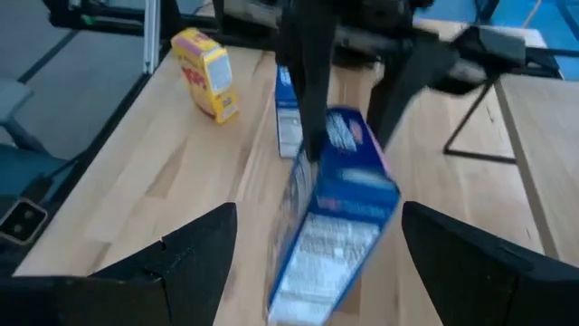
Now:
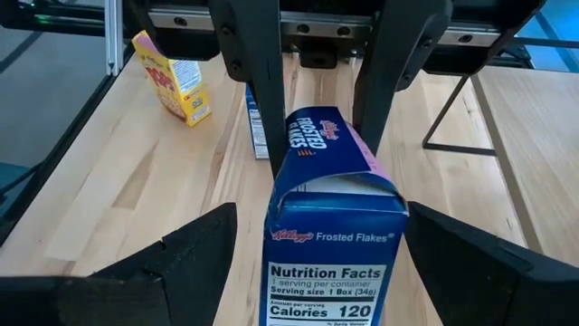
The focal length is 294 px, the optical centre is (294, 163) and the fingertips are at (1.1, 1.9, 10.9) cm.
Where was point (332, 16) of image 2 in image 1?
[367, 32]
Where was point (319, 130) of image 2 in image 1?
[349, 128]
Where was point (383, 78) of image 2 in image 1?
[402, 86]
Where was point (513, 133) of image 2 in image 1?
[533, 141]
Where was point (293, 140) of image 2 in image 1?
[330, 134]
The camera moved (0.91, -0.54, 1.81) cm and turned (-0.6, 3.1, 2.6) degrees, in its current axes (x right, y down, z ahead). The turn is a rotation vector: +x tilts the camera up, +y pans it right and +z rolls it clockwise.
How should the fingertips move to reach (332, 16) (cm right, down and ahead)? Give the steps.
Match in image 1: (367, 32)
Lens distortion: small
With the camera's turn undone = (367, 32) rotated by (0.6, -3.1, -2.6) degrees = (345, 27)
Disparity in x = 345 - 332 = 13 px
Pixels from centre = 345 - 294 = 51 px
Depth = (focal length × move right - pixels from centre × move ahead) / disparity = (294 × 0.91 - 51 × 1.81) / 13 = (267.54 - 92.31) / 13 = 175.23 / 13 = 13.5 cm
Right of the camera = (x - centre x) × depth / focal length = (332 - 294) × 13.5 / 294 = 1.7 cm
Down from the camera = (y - centre y) × depth / focal length = (16 - 163) × 13.5 / 294 = -6.8 cm
From the fingertips = (right, down, depth) - fingertips = (1.7, -6.8, 13.5) - (1.1, 1.9, 10.9) = (0.6, -8.7, 2.6) cm
Would the fingertips close on that exact spot? no
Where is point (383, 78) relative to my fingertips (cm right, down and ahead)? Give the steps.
Match in image 1: (402, 86)
Lens distortion: small
With the camera's turn undone = (402, 86) rotated by (0.6, -3.1, -2.6) degrees = (381, 80)
Disparity in x = 381 - 383 = -2 px, too small to triangulate
Estimated depth ≈ 12.0 cm
Right of the camera = (x - centre x) × depth / focal length = (383 - 294) × 12.0 / 294 = 3.6 cm
Down from the camera = (y - centre y) × depth / focal length = (78 - 163) × 12.0 / 294 = -3.5 cm
From the fingertips = (right, down, depth) - fingertips = (3.6, -3.5, 12.0) - (1.1, 1.9, 10.9) = (2.5, -5.4, 1.1) cm
Would the fingertips close on that exact spot? no
